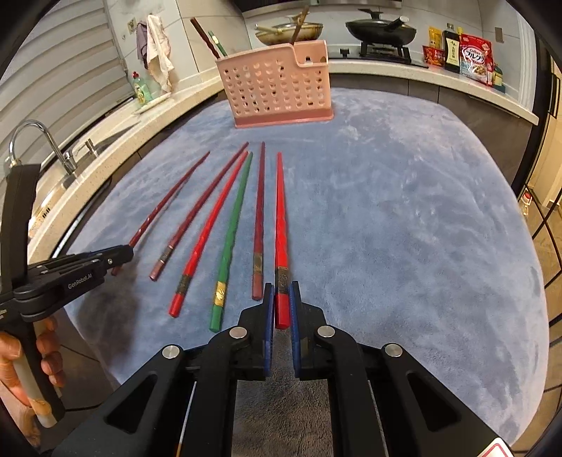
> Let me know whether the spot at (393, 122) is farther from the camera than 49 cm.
No
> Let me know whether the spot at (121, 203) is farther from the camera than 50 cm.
No
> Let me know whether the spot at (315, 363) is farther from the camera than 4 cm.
Yes
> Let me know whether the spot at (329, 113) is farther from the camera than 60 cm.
No
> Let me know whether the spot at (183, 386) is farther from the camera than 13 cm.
No
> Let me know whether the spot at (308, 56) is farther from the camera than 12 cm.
Yes
